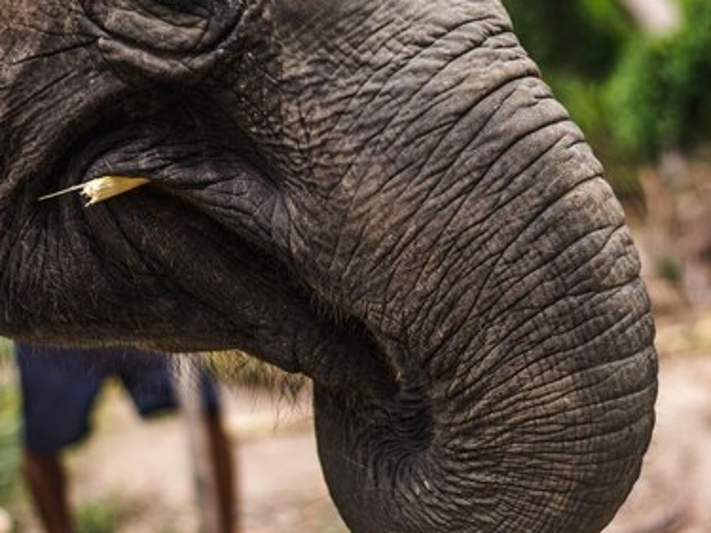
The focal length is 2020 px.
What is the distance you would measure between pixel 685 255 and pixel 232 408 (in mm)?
2752

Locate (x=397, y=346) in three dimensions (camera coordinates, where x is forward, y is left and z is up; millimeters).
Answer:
(2333, -48, -92)

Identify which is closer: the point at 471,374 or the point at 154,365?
the point at 471,374

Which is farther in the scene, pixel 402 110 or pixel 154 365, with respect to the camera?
pixel 154 365

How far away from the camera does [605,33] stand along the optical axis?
12202 mm

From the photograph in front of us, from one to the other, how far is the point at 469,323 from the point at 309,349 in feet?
0.92

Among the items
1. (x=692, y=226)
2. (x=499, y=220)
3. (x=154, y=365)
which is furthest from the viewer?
(x=692, y=226)

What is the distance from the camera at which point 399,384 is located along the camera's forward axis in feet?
7.90

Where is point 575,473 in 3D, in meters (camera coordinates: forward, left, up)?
(2.25, -0.24, -0.23)

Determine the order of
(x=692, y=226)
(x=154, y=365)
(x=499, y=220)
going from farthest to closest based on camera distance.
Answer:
(x=692, y=226) → (x=154, y=365) → (x=499, y=220)

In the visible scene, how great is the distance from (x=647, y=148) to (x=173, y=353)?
8101 millimetres

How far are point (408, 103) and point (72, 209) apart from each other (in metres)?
0.47

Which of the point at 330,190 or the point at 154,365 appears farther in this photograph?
the point at 154,365

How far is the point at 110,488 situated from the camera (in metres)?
7.83

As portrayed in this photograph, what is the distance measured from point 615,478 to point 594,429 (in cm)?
8

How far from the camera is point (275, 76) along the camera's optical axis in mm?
2329

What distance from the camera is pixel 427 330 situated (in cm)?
228

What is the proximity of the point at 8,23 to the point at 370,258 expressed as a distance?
0.53 metres

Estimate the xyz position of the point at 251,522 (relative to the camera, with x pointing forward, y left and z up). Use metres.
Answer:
(7.40, 0.38, -0.94)

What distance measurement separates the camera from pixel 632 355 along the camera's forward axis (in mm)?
2221

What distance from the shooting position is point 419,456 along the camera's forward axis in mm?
2389

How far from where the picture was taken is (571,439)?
2.23 m

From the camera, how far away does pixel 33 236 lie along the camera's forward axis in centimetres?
251
